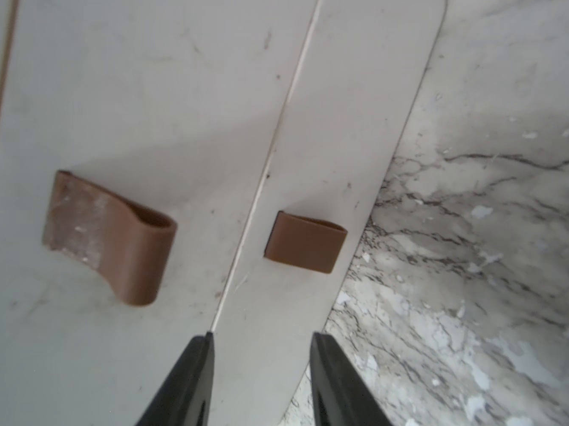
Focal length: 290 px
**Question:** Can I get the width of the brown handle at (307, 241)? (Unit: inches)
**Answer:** approx. 0.8in

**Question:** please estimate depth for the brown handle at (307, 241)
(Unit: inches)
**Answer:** approx. 4.9in

